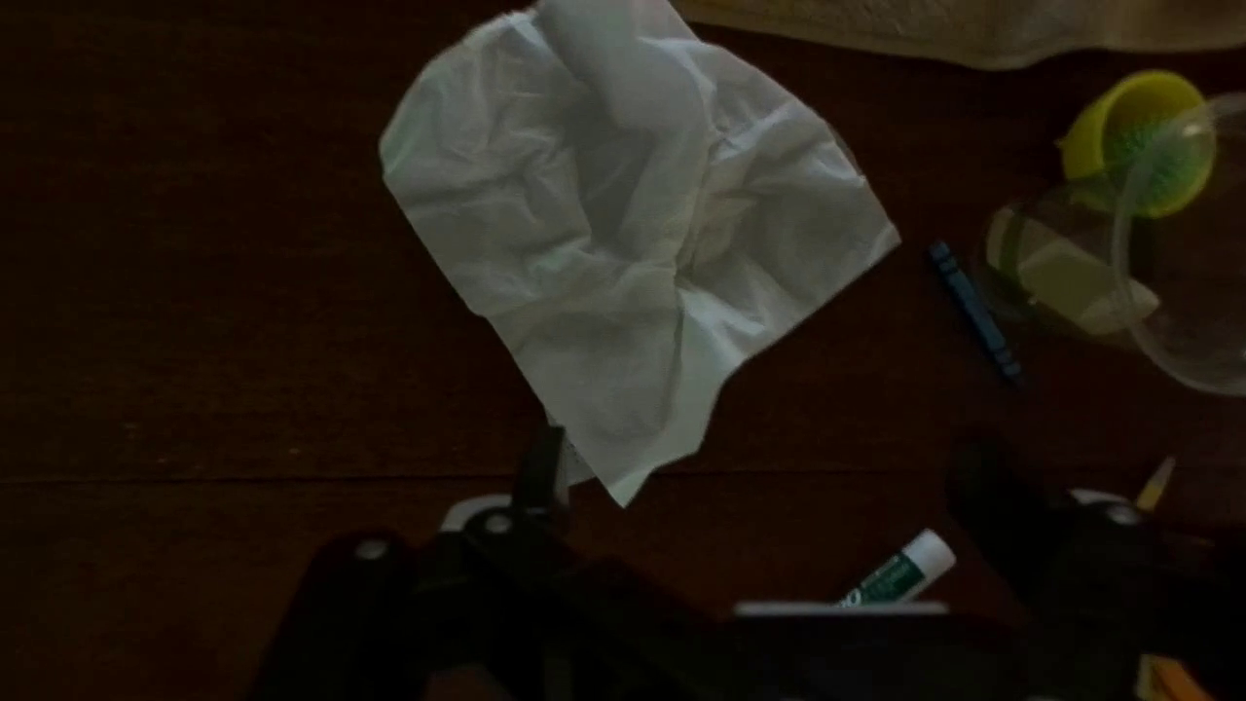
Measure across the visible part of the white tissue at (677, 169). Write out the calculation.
Actual size ≈ 15.6 cm
Opposite edges: (484, 315), (784, 90)
Size in the image = √((784 - 484)² + (315 - 90)²) = 375 px
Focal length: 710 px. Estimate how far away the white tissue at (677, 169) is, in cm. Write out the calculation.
Depth = focal length · actual size / size in the image = 710 · 15.6 / 375 = 29.5 cm
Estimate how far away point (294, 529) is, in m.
0.297
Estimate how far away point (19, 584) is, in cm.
28.2
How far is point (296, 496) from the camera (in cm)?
29.6
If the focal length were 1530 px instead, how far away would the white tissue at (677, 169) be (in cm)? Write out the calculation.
Depth = focal length · actual size / size in the image = 1530 · 15.6 / 375 = 63.6 cm
